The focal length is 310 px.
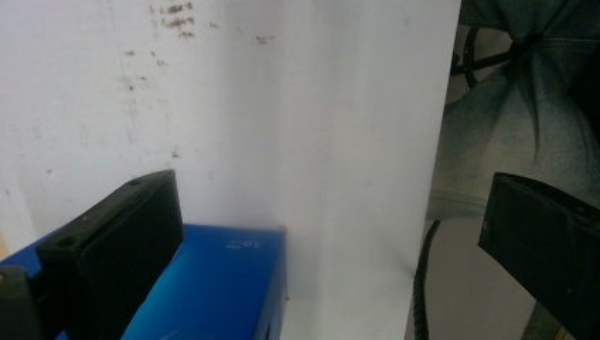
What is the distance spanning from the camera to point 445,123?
16.57 inches

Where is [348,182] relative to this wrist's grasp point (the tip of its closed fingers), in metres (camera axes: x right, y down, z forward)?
(0.038, 0.004, 0.189)

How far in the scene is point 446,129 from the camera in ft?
1.36

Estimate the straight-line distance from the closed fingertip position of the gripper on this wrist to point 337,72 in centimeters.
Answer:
18.3

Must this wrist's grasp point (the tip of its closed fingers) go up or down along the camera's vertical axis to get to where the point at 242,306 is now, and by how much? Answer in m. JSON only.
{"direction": "down", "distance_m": 0.097}

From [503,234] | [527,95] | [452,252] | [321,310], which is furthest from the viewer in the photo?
[452,252]

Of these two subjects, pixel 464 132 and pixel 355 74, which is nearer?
pixel 355 74

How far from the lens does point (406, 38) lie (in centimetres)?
25.4

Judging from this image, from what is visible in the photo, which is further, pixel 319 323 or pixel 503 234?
pixel 319 323

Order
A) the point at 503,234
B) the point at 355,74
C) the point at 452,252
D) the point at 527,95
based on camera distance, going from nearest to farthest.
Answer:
1. the point at 503,234
2. the point at 355,74
3. the point at 527,95
4. the point at 452,252

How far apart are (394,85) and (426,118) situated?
42 mm

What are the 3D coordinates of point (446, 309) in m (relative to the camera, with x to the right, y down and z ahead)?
(0.535, 0.510, 1.119)

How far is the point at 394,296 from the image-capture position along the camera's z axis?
34.3cm

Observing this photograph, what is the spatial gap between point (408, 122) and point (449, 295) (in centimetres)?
104.8

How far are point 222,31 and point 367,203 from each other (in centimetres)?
20.9

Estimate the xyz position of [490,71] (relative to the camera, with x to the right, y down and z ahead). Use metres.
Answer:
(0.457, -0.237, 0.734)

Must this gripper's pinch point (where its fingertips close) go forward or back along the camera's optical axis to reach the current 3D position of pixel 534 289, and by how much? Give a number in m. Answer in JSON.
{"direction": "back", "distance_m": 0.038}

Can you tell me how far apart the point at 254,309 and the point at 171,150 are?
17.8cm

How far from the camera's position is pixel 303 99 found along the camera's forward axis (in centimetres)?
28.1

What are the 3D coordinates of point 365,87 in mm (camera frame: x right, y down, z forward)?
(58, -73, 271)

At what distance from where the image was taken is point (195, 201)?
13.06 inches

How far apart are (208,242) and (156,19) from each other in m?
0.21

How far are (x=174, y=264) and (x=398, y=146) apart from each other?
23.1cm

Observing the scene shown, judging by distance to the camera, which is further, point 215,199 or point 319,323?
point 319,323

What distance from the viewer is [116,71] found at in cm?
29.2

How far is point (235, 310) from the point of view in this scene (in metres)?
0.23

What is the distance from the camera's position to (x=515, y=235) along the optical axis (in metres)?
0.08
